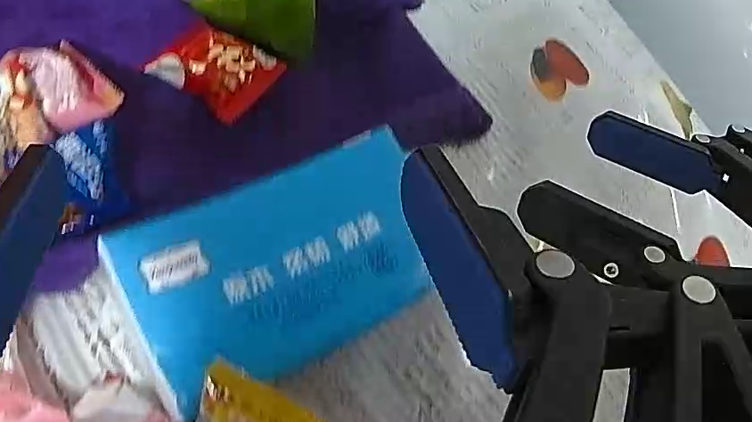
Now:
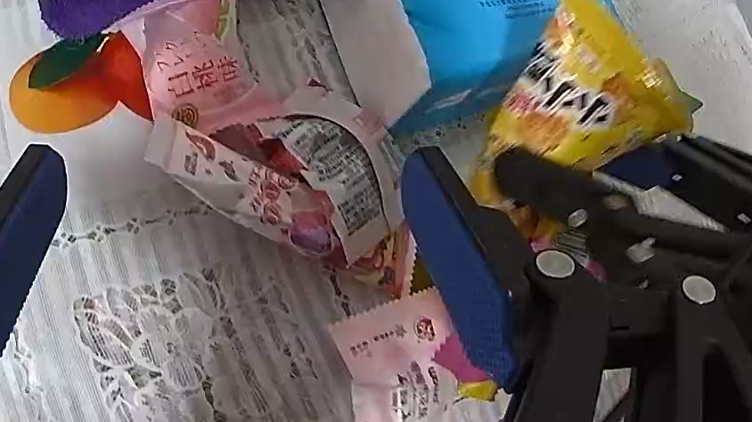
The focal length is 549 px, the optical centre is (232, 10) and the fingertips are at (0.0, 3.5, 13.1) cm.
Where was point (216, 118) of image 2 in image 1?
out of view
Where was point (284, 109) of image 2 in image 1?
[70, 421]
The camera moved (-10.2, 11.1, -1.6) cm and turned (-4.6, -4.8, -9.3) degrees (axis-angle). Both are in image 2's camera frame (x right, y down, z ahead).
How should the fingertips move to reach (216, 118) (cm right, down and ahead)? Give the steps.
In image 1: out of view, so can't triangulate
Estimated depth ≈ 20.9 cm
Right of the camera = (x - centre x) × depth / focal length = (216 - 232) × 20.9 / 549 = -0.6 cm
Down from the camera = (y - centre y) × depth / focal length = (118 - 10) × 20.9 / 549 = 4.1 cm
Offset = (right, down, depth) - fingertips = (-0.6, 4.1, 20.9) - (0.0, 3.5, 13.1) = (-0.6, 0.6, 7.8) cm
Would closing now pinch that exact spot? no
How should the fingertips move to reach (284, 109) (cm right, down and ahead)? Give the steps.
In image 1: (70, 421)
Lens distortion: too large to triangulate
Estimated depth ≈ 21.8 cm
Right of the camera = (x - centre x) × depth / focal length = (284 - 232) × 21.8 / 549 = 2.1 cm
Down from the camera = (y - centre y) × depth / focal length = (109 - 10) × 21.8 / 549 = 3.9 cm
Offset = (right, down, depth) - fingertips = (2.1, 3.9, 21.8) - (0.0, 3.5, 13.1) = (2.1, 0.4, 8.7) cm
Would closing now pinch that exact spot? no
